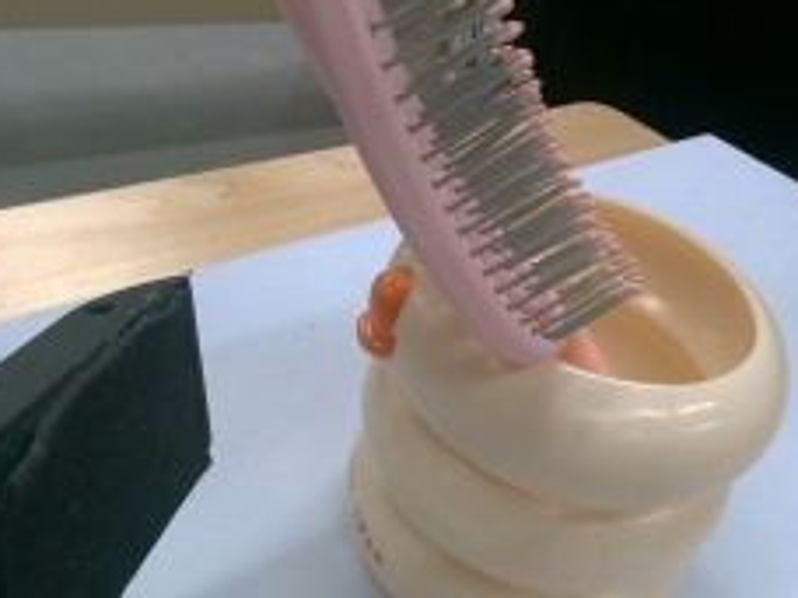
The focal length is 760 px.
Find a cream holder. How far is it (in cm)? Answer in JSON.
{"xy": [544, 473], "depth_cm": 15.9}
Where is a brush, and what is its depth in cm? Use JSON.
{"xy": [439, 159], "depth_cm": 11.2}
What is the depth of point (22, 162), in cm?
150.0
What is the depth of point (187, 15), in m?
1.40
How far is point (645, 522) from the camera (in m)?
0.18
